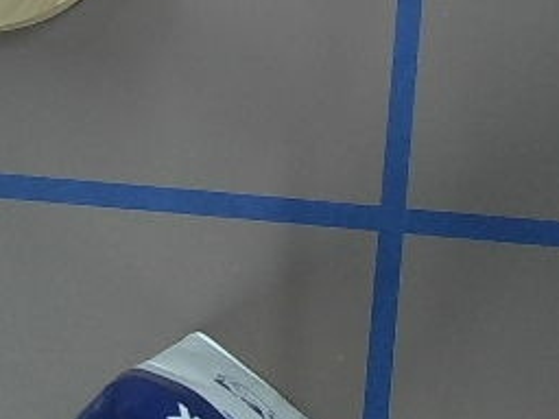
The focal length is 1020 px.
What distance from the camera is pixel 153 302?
0.406 metres

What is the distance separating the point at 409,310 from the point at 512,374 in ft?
0.152

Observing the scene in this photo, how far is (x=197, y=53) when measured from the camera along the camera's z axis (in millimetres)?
408

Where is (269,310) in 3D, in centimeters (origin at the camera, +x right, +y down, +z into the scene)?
(-0.4, 4.0, 40.2)

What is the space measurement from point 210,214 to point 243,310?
40mm

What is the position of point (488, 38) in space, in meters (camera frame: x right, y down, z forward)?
(0.083, -0.068, 0.399)

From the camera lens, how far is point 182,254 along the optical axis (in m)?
0.405

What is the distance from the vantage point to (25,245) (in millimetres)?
411

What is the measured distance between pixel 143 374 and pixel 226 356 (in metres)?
0.107

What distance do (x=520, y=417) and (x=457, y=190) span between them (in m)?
0.091

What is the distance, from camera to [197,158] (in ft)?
1.333

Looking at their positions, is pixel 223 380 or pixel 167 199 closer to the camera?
pixel 223 380

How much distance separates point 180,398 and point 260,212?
13.3 centimetres

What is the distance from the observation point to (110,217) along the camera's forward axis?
0.408m

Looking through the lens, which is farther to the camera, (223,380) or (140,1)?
(140,1)

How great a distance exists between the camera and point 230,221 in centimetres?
40.4

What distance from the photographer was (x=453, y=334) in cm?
39.6

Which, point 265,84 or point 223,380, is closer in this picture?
point 223,380

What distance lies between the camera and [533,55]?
39.7 centimetres

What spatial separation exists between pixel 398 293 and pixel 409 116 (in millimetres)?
70

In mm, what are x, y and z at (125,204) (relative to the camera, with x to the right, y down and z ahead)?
(-61, -2, 408)
